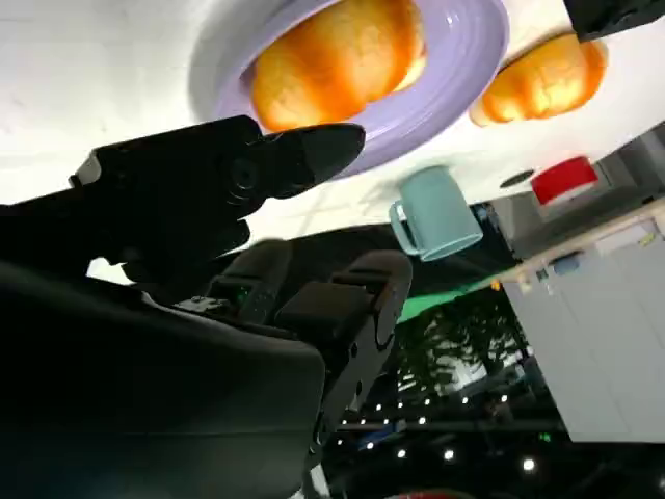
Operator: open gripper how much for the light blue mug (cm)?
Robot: 9.2
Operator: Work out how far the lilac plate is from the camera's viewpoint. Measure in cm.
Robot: 27.8
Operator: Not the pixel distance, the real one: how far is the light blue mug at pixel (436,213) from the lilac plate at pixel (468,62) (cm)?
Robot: 20.5
